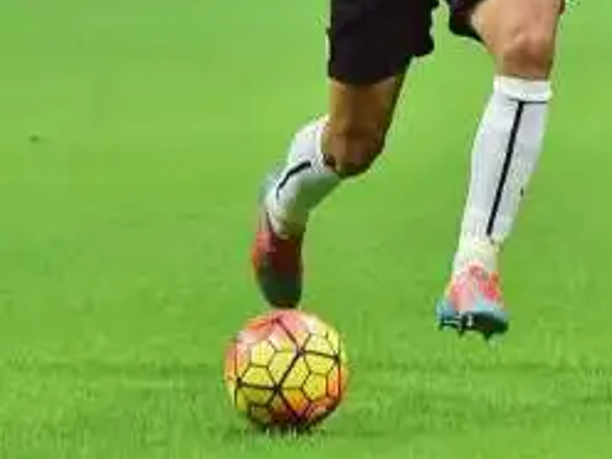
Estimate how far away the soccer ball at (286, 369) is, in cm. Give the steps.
Opposite edges: (223, 371), (348, 370)
Real size ≈ 26.3 cm
Size in pixels = sqrt((348 - 223)^2 + (371 - 370)^2) = 125 px
Focal length ≈ 5590 px
Depth = focal length * real size / size in pixels = 5590 * 26.3 / 125 = 1176.1 cm
